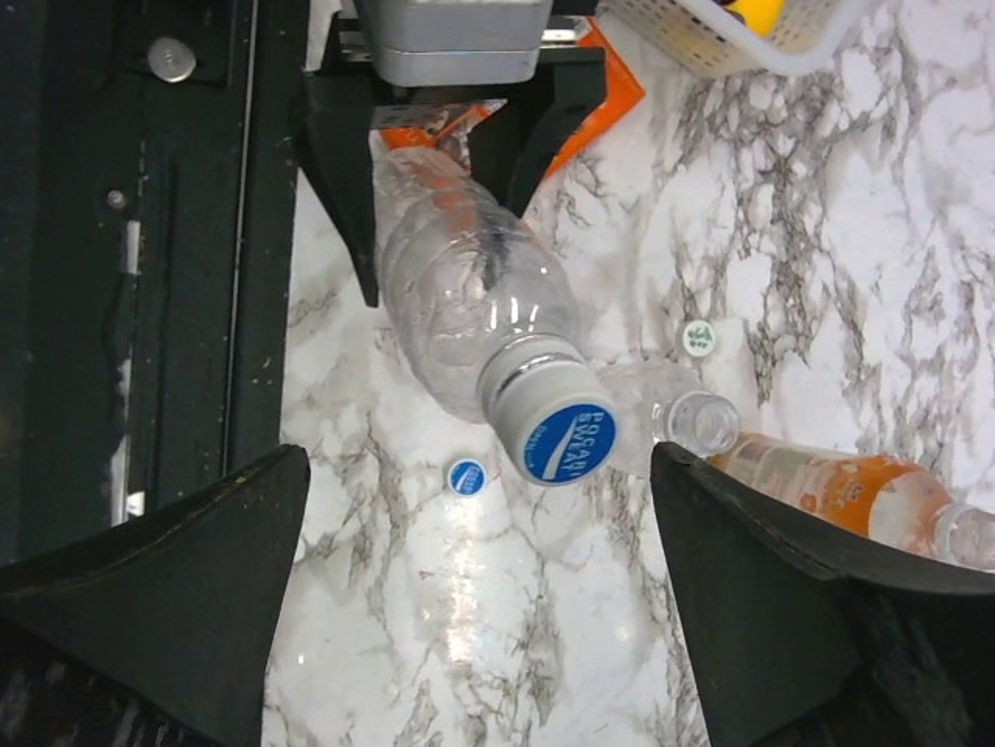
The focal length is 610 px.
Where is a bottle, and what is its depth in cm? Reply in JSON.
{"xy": [478, 299], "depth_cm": 17.5}
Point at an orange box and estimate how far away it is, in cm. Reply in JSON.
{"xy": [624, 92], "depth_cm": 45.4}
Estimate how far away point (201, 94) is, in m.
0.417
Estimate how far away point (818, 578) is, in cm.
7.0
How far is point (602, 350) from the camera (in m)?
0.477
